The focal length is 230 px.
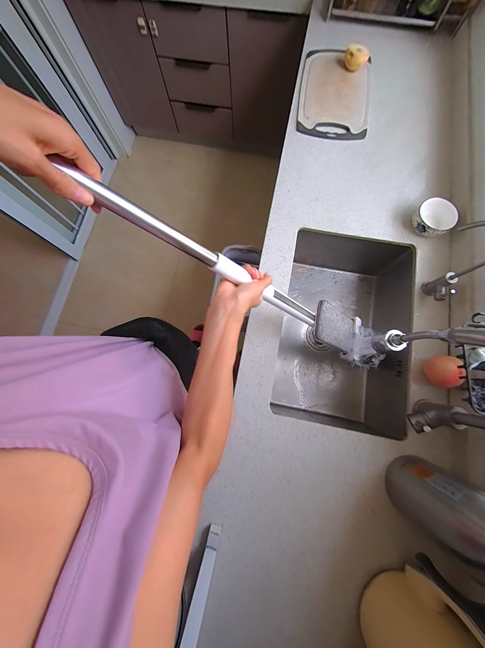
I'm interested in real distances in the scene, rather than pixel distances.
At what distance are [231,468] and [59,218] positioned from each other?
1.611 m

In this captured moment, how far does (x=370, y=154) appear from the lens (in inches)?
28.94

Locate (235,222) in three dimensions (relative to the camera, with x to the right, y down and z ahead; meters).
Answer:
(-0.052, -0.797, 1.790)

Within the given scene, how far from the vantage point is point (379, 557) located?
498mm

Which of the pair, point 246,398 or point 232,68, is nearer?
point 246,398

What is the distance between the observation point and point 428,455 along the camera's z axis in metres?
0.523

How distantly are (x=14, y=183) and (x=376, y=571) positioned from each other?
6.101ft

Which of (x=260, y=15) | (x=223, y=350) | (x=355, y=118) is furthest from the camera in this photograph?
(x=260, y=15)

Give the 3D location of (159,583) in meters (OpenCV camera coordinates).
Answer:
(-0.062, 0.195, 0.171)

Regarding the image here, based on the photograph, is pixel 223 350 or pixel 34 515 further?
pixel 223 350

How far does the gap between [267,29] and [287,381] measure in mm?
1569

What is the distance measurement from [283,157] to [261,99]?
94.9 centimetres

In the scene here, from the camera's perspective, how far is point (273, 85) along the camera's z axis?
123.8 cm

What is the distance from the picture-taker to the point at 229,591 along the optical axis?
1.639ft

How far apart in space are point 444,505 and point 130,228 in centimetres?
174.5

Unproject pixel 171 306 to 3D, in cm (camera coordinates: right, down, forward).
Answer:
(-50.9, -12.4, 163.1)

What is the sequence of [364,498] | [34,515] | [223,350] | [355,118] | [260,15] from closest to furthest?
[34,515] → [223,350] → [364,498] → [355,118] → [260,15]

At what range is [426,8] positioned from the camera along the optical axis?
79.8 cm

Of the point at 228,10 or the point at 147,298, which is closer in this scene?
the point at 228,10

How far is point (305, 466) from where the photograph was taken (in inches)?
21.05

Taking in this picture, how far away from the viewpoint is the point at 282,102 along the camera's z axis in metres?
1.296

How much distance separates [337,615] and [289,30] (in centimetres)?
202.0

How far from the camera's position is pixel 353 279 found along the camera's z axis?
0.862 meters
